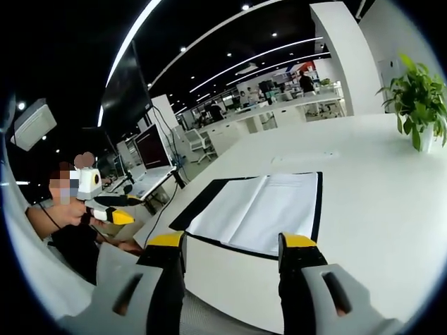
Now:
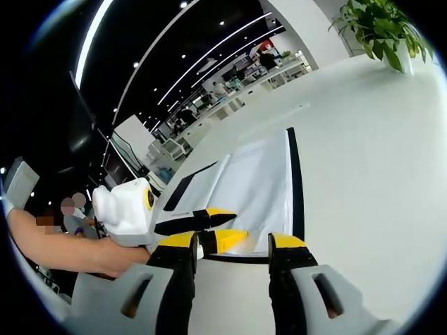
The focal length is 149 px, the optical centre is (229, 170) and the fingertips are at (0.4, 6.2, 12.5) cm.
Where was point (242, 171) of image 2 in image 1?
[278, 196]
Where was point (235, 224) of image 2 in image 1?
[266, 235]
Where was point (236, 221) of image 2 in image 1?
[267, 234]
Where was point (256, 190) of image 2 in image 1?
[286, 215]
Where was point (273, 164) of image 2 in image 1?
[303, 200]
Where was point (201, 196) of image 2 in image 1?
[238, 205]
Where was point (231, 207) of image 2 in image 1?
[268, 223]
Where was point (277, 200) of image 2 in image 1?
[302, 228]
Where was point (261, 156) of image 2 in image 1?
[295, 189]
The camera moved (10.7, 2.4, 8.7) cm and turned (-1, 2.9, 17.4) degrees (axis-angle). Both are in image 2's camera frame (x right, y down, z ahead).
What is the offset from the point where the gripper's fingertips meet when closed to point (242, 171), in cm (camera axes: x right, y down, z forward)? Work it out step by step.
Same point in image 1: (278, 196)
Lens distortion: too large to triangulate
Estimated depth ≈ 32.9 cm
Right of the camera = (x - centre x) · depth / focal length = (242 - 229) · 32.9 / 149 = 2.9 cm
Down from the camera = (y - centre y) · depth / focal length = (171 - 170) · 32.9 / 149 = 0.2 cm
From the fingertips = (right, down, depth) - fingertips = (2.9, 0.2, 32.9) - (0.4, 6.2, 12.5) = (2.5, -6.0, 20.4) cm
Would closing now pinch that exact spot? no
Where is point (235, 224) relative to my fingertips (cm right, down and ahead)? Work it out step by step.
Same point in image 1: (266, 235)
Lens distortion: too large to triangulate
Estimated depth ≈ 21.9 cm
Right of the camera ≈ 1.0 cm
Down from the camera ≈ 8.3 cm
From the fingertips = (right, down, depth) - fingertips = (1.0, 8.3, 21.9) - (0.4, 6.2, 12.5) = (0.6, 2.1, 9.4) cm
Would closing now pinch that exact spot? no
